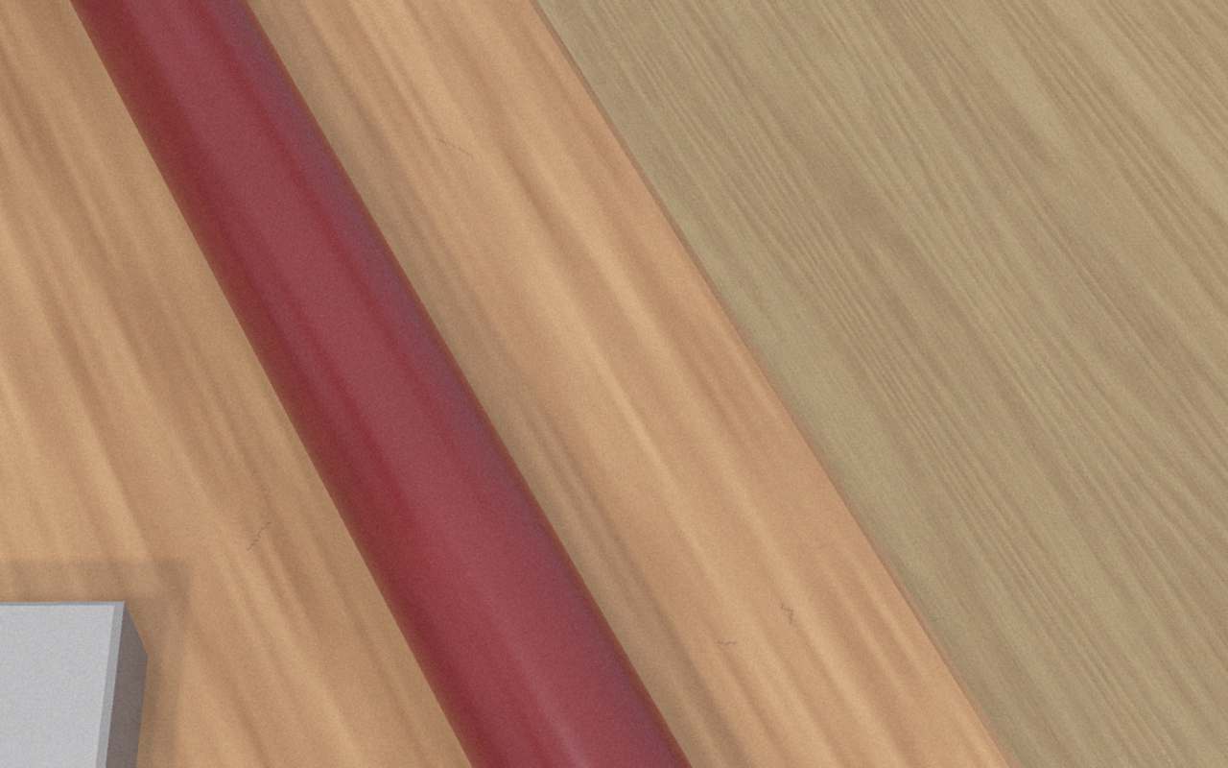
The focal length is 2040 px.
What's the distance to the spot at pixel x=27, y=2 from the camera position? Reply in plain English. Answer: Maybe 34.1cm.
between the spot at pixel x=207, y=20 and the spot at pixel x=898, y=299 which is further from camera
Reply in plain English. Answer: The more distant is the spot at pixel x=898, y=299.
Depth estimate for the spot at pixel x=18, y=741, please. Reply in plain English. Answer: About 25.4cm.
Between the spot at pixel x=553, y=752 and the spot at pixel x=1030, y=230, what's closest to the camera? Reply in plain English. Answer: The spot at pixel x=553, y=752 sits closer.
